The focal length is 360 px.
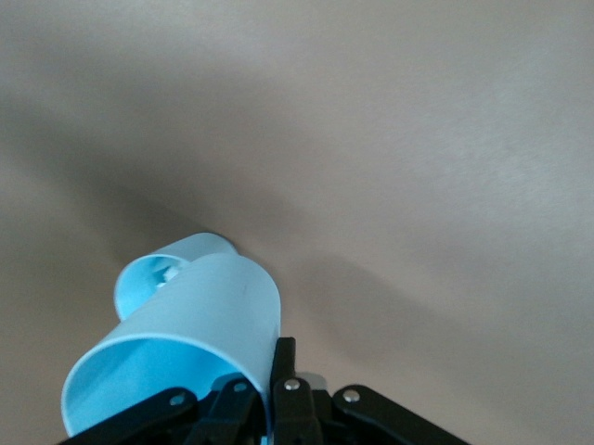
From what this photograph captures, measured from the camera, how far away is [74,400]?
0.419 feet

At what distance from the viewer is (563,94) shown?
0.251 meters

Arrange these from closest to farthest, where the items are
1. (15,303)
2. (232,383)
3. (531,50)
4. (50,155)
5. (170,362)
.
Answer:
(232,383) → (170,362) → (531,50) → (50,155) → (15,303)

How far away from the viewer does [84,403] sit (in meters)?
0.132

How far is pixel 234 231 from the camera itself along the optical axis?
30.6 centimetres

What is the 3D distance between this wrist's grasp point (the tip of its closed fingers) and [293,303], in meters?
0.156

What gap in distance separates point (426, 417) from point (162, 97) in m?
0.368

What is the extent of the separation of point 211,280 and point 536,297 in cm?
27.6

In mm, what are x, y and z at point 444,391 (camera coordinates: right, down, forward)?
(133, 155, 328)

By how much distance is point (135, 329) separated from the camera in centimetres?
11.7

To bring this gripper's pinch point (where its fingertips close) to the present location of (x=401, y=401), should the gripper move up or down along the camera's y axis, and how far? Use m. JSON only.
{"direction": "down", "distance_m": 0.108}

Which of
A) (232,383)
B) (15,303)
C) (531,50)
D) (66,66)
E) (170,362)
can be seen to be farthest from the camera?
(15,303)

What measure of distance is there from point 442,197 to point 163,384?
229 mm

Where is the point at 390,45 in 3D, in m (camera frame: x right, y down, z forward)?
(0.065, -0.127, 0.255)

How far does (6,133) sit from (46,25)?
3.85 inches

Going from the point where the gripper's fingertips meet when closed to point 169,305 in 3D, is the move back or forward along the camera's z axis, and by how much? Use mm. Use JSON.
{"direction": "back", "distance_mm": 34}

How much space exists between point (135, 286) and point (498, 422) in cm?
34.2

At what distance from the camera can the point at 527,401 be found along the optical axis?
12.68 inches

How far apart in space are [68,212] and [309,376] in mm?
259

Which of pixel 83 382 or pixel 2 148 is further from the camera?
pixel 2 148

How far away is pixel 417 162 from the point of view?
0.900 ft

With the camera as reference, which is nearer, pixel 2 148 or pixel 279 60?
pixel 279 60

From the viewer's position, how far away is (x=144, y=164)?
29.7 centimetres

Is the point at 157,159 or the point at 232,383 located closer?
the point at 232,383

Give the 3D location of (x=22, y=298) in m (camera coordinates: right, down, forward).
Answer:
(-0.270, 0.072, 0.347)

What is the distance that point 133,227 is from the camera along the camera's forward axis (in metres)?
0.314

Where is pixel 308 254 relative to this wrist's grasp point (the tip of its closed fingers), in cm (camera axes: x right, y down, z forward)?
(1.9, -3.4, 14.1)
